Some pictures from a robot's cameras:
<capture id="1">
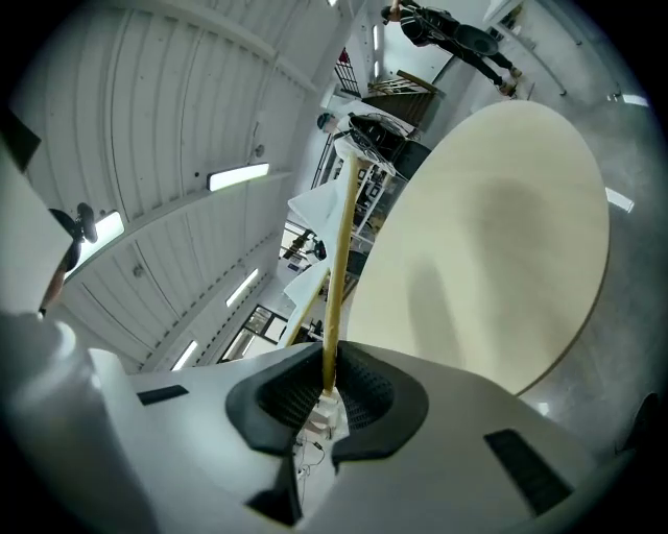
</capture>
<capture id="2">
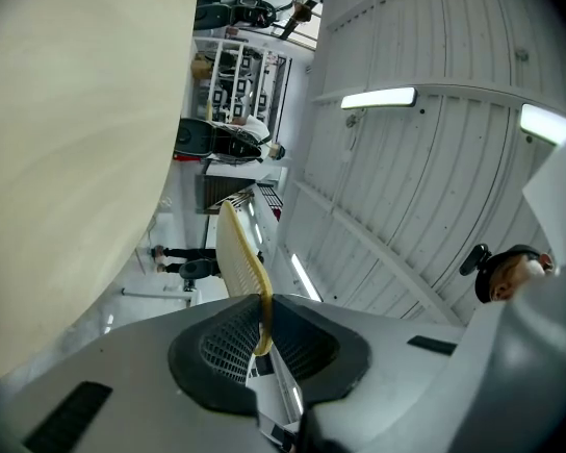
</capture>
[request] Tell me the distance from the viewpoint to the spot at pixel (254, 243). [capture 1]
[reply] 3.99 metres.
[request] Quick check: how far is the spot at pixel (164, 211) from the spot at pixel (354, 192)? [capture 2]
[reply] 3.17 metres.
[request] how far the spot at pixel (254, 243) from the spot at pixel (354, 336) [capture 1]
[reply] 4.08 metres.
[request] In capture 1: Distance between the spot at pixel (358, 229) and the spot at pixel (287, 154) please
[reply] 2.55 metres.
